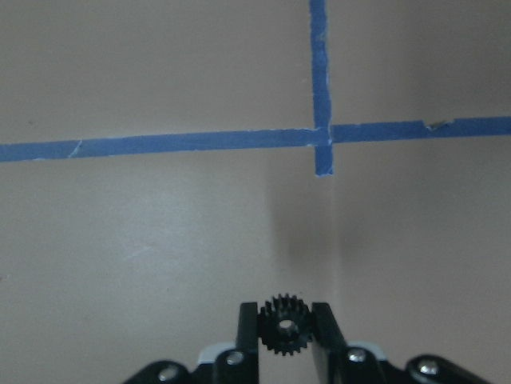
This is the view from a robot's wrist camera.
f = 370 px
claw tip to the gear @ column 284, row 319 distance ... 1.0 cm
